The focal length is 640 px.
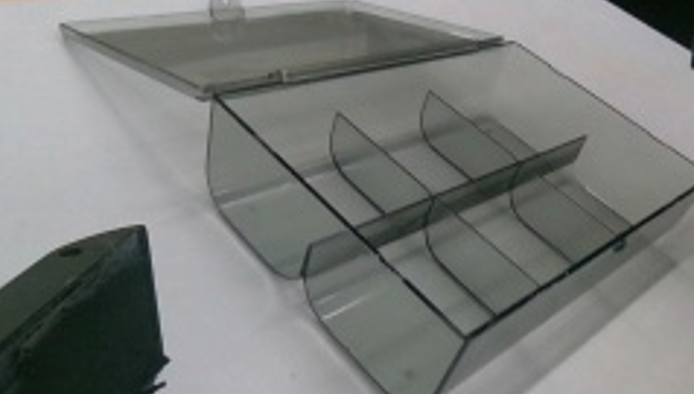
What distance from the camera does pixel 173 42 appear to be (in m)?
0.323

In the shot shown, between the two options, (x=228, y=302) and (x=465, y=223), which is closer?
(x=228, y=302)

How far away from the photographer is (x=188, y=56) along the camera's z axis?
0.315 m

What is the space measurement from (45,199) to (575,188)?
0.237 metres

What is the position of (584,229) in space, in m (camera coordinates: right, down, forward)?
(0.113, 0.015, 0.292)

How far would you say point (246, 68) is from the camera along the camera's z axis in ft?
1.046

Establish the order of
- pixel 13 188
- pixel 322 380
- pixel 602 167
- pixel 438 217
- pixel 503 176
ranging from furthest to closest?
1. pixel 602 167
2. pixel 503 176
3. pixel 438 217
4. pixel 13 188
5. pixel 322 380

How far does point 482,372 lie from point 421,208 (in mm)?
65

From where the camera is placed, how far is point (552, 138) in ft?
1.073

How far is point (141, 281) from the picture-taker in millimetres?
87

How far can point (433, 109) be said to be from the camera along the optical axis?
307 mm

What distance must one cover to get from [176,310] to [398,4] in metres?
0.314

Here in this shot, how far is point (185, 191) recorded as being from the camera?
249mm

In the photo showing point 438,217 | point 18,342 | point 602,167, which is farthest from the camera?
point 602,167

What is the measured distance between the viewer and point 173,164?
10.19 inches

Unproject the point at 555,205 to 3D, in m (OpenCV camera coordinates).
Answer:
(0.100, 0.004, 0.296)

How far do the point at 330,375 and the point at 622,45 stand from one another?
429 millimetres

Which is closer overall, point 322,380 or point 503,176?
point 322,380

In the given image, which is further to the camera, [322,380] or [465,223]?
[465,223]

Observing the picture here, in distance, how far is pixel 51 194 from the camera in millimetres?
231

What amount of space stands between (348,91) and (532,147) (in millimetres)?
122

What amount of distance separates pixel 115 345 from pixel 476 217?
21.1 cm

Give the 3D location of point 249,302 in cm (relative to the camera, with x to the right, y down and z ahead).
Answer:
(-3.2, 3.5, 21.4)
